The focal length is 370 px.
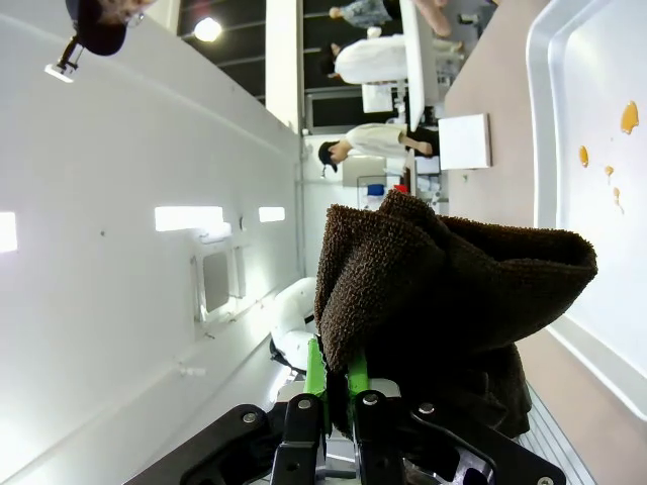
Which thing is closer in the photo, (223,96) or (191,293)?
(191,293)

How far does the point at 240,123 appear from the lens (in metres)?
3.96

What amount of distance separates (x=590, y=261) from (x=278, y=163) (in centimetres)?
537.8

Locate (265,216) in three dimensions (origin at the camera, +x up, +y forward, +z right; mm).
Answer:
(424, 4711, -746)

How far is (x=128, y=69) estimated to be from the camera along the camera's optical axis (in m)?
2.05

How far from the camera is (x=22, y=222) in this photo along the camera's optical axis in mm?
1343

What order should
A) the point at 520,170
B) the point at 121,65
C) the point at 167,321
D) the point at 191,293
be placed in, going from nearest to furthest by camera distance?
the point at 520,170, the point at 121,65, the point at 167,321, the point at 191,293

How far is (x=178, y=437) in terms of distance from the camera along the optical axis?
96.22 inches

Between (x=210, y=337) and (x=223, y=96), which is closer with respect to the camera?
(x=210, y=337)

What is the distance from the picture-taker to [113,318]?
6.447 ft

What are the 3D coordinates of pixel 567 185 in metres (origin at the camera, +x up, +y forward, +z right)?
(0.073, 0.349, 0.276)

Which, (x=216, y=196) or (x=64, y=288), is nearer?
(x=64, y=288)

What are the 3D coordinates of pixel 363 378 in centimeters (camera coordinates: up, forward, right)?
(-4.0, 11.1, 1.3)

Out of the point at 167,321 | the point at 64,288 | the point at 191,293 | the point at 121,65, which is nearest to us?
the point at 64,288

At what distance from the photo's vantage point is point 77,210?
1.72 metres

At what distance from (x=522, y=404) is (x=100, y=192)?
2.29 metres

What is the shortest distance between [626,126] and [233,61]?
6.68 metres

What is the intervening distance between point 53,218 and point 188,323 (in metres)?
1.52

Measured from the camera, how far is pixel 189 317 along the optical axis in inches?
112.10

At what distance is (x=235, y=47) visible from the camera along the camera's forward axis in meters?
5.72

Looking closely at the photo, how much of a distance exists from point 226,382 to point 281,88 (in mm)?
4825

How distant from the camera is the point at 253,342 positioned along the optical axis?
4.16 m

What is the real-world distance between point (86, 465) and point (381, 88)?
5.37m
